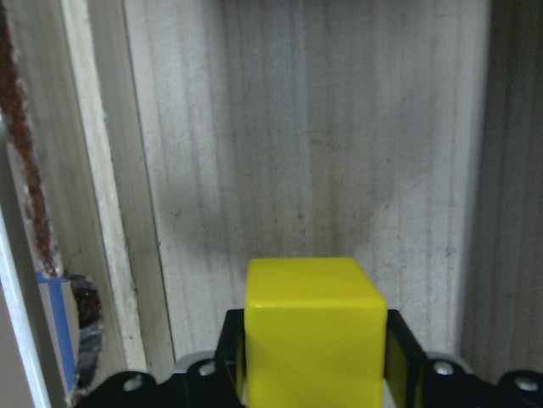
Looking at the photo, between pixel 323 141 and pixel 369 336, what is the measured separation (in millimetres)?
88

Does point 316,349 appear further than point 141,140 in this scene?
No

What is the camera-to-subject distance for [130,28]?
167 millimetres

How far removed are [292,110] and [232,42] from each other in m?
0.039

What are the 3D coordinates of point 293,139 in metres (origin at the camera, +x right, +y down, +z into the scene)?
(0.007, -0.029, 0.182)

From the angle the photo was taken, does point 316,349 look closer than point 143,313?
Yes

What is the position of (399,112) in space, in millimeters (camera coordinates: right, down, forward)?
(55, -41, 182)

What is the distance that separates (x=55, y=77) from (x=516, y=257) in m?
0.233

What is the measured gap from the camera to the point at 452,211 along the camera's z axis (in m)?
0.195

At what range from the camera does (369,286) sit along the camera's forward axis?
0.487 ft

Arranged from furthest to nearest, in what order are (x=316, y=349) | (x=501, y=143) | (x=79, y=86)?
1. (x=501, y=143)
2. (x=79, y=86)
3. (x=316, y=349)

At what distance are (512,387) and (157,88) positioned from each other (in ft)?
0.540

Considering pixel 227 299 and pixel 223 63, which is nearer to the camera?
pixel 223 63

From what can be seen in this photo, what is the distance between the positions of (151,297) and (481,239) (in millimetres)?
168

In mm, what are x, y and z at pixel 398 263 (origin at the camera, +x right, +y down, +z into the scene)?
(60, 31, 200)

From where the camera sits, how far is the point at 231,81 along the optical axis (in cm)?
17.5

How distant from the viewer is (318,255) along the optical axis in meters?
0.196

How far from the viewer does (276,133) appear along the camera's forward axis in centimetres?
18.1

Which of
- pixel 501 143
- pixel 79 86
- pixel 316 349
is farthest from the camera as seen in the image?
pixel 501 143

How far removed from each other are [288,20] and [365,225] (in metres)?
0.100

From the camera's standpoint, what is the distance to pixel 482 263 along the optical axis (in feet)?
0.667

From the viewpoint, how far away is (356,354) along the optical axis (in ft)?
0.455

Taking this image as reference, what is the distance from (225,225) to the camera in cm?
19.0
